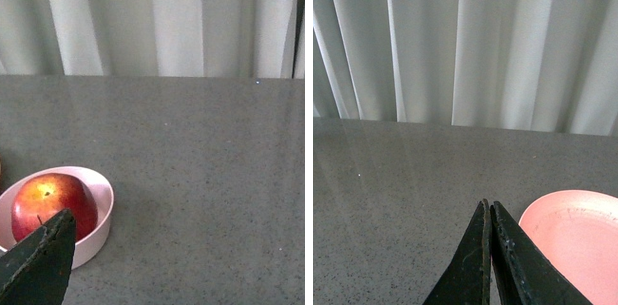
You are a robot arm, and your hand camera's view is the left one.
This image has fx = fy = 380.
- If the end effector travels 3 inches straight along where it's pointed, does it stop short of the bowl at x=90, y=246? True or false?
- True.
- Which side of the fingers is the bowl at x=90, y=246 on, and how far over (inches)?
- That's 4.5 inches to the left.
